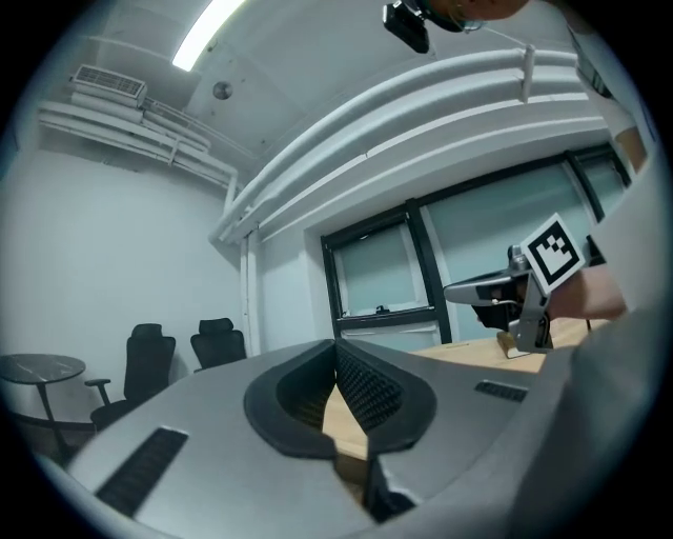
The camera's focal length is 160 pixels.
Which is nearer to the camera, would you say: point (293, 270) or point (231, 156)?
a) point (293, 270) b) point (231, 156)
a
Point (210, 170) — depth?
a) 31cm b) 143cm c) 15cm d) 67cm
b
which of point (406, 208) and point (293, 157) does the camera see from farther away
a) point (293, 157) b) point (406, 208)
b
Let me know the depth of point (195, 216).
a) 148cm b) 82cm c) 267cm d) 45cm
a
